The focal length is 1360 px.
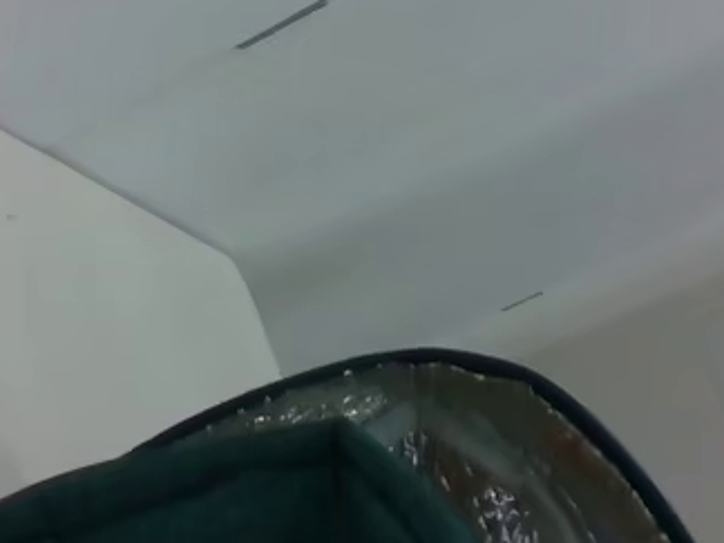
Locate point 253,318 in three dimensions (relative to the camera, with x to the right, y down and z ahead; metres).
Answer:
(-0.066, 0.029, 0.830)

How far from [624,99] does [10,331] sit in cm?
46.4

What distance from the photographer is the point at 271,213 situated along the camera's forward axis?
0.784 m

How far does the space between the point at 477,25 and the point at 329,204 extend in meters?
0.186

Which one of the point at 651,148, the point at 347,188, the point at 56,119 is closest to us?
the point at 56,119

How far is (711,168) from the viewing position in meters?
1.058

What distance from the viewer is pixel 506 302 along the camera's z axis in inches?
47.46

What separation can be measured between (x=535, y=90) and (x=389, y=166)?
3.56 inches

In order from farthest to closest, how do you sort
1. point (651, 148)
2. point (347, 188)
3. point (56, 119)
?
1. point (651, 148)
2. point (347, 188)
3. point (56, 119)

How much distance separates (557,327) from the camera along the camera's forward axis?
1407 millimetres

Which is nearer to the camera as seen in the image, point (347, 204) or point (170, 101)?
point (170, 101)

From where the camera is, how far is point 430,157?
794mm

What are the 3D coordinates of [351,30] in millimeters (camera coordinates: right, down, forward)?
(-5, -106, 602)

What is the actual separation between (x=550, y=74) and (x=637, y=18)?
53 mm

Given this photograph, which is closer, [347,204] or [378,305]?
[347,204]

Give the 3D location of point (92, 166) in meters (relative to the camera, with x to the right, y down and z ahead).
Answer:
(-0.126, -0.049, 0.630)

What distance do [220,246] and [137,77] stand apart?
9.80 inches

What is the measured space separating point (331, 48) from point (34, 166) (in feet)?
0.465

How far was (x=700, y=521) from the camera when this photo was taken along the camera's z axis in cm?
148.0

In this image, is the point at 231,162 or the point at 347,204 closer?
the point at 231,162

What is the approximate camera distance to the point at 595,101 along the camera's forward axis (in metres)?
0.812

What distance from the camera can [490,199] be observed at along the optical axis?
0.914 m

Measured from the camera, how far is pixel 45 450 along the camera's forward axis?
1.540ft
